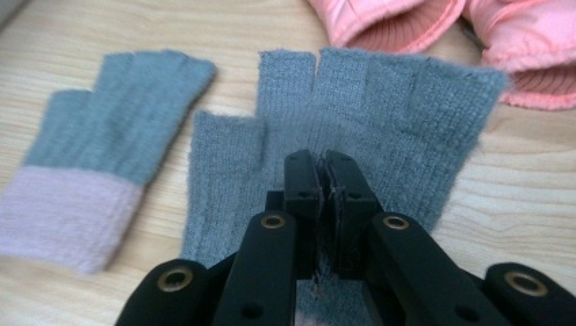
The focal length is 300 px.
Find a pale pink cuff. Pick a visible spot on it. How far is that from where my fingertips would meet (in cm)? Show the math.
Where the fingertips would meet: at (310, 179), depth ~ 11.2 cm
Pale pink cuff: at (67, 207), depth ~ 15.9 cm
Forward = object depth - fingertip depth = 15.9 - 11.2 = 4.7 cm
Right of the fingertips ~ -12.8 cm
Down from the fingertips ~ 1.8 cm
Distance = sqrt(forward**2 + right**2 + down**2) = sqrt(4.7**2 + (-12.8)**2 + 1.8**2) = 13.8 cm
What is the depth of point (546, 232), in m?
0.152
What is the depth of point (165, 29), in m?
0.247
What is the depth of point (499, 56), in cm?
16.1
